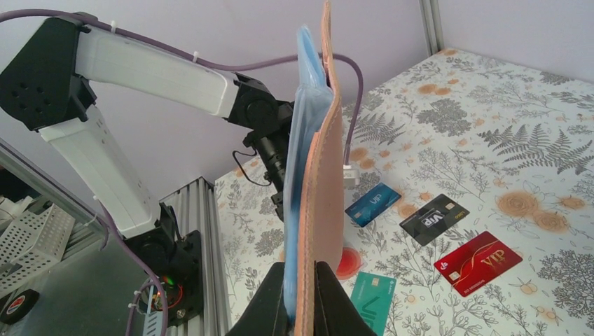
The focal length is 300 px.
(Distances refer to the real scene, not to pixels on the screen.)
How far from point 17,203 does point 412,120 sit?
4.654 ft

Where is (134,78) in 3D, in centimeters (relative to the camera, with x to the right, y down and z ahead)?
(-19.6, -11.0, 35.8)

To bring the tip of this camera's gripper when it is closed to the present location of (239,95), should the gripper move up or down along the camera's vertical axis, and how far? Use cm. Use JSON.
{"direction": "up", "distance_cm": 13.4}

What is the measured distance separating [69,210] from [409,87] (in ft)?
2.880

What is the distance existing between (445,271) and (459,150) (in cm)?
23.1

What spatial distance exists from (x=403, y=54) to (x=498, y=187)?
1.644 feet

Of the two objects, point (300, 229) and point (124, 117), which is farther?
point (124, 117)

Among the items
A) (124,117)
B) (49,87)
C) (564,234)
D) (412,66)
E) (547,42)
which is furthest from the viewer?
(412,66)

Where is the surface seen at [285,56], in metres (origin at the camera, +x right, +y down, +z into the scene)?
(-0.031, -0.273, 0.716)

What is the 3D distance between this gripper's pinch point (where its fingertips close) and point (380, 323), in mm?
329

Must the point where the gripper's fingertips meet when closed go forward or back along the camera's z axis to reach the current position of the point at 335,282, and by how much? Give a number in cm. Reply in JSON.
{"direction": "back", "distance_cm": 2.0}

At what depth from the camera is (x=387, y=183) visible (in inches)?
20.76

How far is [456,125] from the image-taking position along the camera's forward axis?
560mm

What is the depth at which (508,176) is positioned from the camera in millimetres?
440

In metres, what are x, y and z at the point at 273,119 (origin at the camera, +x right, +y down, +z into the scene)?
(-0.035, -0.073, 0.426)

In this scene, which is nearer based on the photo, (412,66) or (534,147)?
(534,147)

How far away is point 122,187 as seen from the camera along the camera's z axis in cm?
40.9

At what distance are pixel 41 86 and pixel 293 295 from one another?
399 millimetres

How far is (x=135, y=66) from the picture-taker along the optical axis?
35.2cm

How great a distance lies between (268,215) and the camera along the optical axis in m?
0.599

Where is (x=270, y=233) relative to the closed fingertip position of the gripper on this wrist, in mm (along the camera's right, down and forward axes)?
(-55, 83, 467)

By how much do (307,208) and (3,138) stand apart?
83.4 centimetres

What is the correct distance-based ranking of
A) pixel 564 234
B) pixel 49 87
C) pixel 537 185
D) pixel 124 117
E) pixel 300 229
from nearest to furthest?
pixel 300 229 → pixel 49 87 → pixel 564 234 → pixel 537 185 → pixel 124 117

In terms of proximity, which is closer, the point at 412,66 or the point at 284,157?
the point at 284,157

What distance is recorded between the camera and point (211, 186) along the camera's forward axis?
32.68 inches

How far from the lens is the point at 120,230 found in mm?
442

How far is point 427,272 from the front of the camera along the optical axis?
388 millimetres
